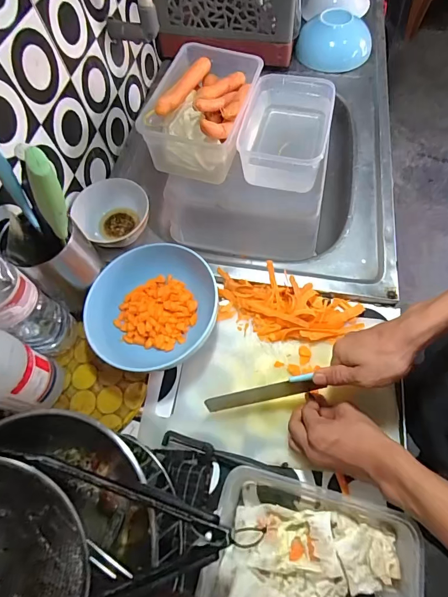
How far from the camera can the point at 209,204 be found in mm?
582

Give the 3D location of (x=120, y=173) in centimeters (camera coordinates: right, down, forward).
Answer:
(-18.5, -22.8, 64.3)

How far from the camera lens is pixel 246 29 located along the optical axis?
661 millimetres

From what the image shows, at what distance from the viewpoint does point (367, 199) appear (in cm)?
59.4

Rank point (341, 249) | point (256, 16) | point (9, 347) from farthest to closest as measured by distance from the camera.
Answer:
1. point (256, 16)
2. point (341, 249)
3. point (9, 347)

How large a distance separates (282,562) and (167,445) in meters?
0.17

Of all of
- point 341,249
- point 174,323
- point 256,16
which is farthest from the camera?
point 256,16

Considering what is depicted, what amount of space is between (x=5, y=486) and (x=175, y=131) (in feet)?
1.65

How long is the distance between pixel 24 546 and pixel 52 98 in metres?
0.51

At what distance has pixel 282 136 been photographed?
0.60 m

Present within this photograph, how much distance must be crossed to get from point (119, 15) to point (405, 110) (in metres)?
1.64

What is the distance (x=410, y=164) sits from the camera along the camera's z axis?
1.57 meters

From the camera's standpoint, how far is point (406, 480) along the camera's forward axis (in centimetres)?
36.4

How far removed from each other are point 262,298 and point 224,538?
0.29m

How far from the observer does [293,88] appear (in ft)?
1.97

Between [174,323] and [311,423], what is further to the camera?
[174,323]

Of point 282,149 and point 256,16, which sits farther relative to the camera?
point 256,16

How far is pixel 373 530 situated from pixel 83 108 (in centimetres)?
65.9

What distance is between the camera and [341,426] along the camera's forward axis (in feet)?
1.37

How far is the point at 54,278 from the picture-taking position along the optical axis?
1.527 ft

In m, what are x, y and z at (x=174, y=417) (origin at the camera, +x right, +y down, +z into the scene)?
(-0.062, 0.147, 0.504)

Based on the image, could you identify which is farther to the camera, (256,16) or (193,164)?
(256,16)

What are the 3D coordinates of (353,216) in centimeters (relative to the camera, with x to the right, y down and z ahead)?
(22.0, -14.2, 59.2)
